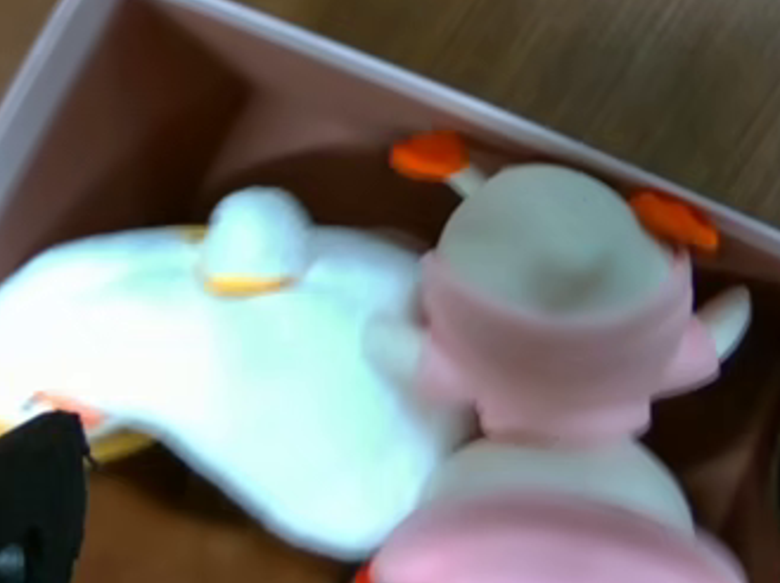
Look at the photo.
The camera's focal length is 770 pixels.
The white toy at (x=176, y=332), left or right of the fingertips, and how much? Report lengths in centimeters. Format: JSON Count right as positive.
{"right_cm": -5.5}

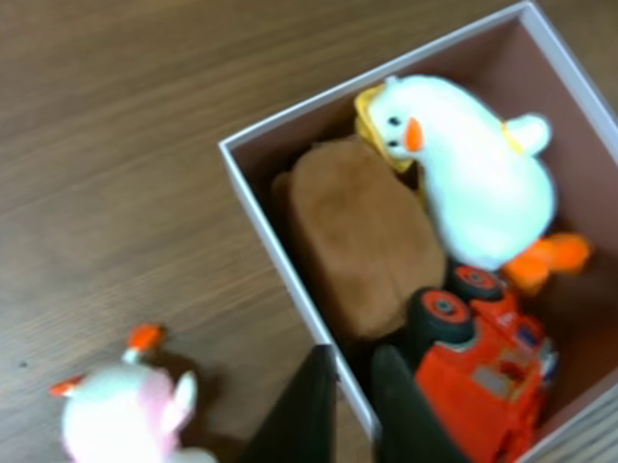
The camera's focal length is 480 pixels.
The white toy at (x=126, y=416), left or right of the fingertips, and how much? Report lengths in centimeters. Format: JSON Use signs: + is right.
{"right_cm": -11.2}

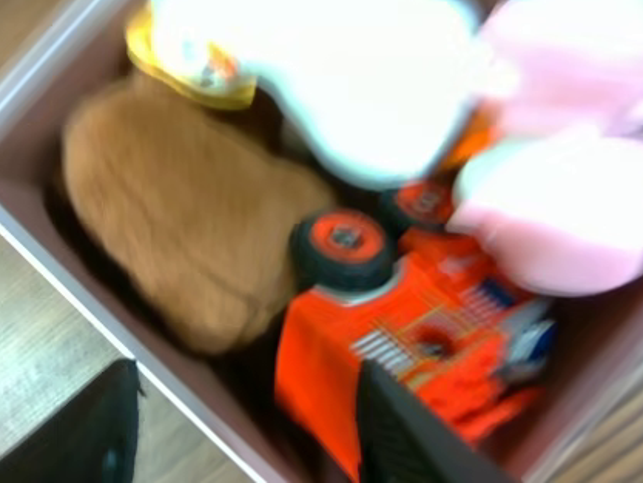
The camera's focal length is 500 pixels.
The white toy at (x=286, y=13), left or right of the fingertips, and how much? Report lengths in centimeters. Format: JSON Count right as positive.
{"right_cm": 1.2}

